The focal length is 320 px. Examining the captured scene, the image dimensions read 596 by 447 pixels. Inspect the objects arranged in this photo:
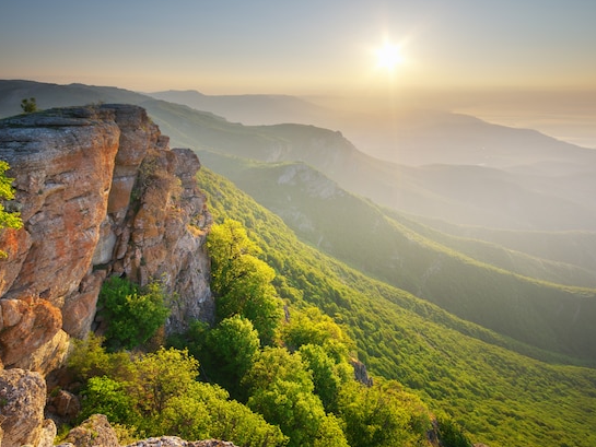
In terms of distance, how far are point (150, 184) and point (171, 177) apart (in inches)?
133

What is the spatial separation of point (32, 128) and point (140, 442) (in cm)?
2139

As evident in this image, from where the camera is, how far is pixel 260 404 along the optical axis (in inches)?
1183

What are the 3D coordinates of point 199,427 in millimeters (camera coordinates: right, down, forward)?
(-6914, 14393, 22900)

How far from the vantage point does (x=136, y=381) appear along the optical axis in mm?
24778

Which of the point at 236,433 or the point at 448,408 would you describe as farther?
the point at 448,408

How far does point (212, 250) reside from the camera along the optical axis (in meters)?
46.4

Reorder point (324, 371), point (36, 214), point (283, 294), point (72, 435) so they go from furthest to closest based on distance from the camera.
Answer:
point (283, 294)
point (324, 371)
point (36, 214)
point (72, 435)

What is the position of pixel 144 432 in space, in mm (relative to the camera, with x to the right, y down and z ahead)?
(-10333, 14121, 22143)

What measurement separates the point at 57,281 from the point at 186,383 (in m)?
12.0

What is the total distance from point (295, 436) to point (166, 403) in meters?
12.0

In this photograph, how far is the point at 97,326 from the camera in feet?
95.0

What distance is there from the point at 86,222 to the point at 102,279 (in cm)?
637

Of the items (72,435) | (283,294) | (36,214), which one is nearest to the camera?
(72,435)

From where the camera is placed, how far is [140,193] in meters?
33.2

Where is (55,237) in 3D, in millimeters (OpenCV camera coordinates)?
(-16705, 989, 22799)

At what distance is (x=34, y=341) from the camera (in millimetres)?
20409

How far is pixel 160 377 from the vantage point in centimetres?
2526

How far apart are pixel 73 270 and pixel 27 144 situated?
9.18 m

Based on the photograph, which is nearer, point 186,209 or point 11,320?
point 11,320

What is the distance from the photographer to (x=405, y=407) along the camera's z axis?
39.4 meters

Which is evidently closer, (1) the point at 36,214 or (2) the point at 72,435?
(2) the point at 72,435

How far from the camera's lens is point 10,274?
1972cm
